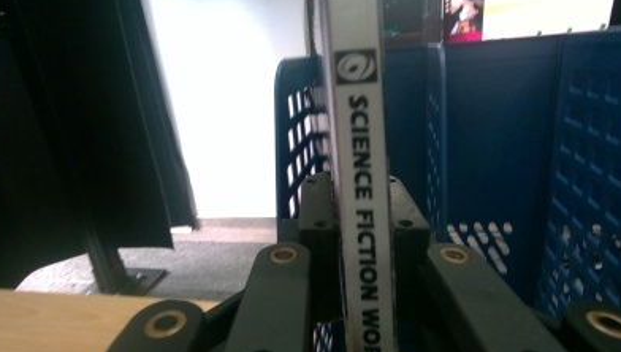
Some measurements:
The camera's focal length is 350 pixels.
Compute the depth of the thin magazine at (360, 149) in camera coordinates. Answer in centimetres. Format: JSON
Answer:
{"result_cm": 5.8}
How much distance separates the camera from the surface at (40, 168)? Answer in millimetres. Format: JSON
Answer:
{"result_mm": 1307}
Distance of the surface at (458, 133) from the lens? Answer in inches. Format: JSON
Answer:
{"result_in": 9.5}
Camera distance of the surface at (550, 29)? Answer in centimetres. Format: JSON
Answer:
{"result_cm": 138.6}
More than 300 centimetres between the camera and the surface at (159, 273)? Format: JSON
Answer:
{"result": false}
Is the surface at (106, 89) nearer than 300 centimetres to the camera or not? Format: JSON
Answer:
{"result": true}
